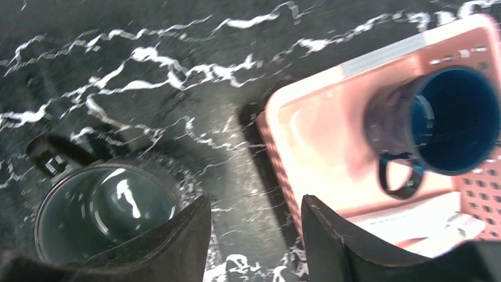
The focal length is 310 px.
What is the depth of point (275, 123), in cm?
21.8
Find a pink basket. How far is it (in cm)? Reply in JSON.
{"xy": [322, 157], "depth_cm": 31.5}
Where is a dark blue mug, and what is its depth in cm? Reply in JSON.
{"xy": [431, 121], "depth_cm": 31.8}
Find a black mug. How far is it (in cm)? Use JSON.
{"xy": [112, 198], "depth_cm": 27.8}
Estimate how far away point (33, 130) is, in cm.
26.0
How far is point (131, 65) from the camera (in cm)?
27.1
